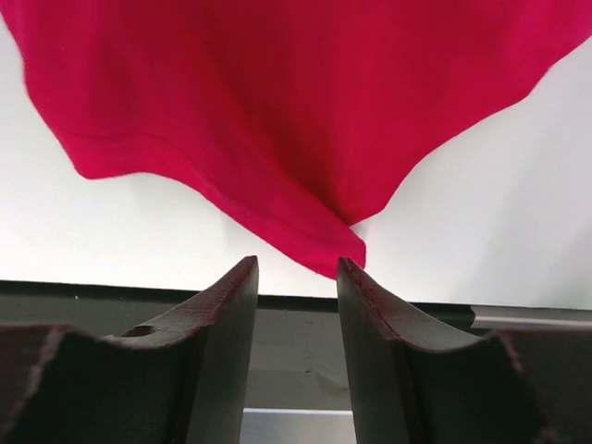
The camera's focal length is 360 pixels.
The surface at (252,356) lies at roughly 0.24 metres from the camera.
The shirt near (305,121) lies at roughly 0.14 metres from the camera.
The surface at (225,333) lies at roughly 0.09 metres from the camera.
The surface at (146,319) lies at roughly 0.21 metres from the camera.
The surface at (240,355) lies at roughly 0.11 metres from the camera.
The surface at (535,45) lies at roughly 0.12 metres from the camera.
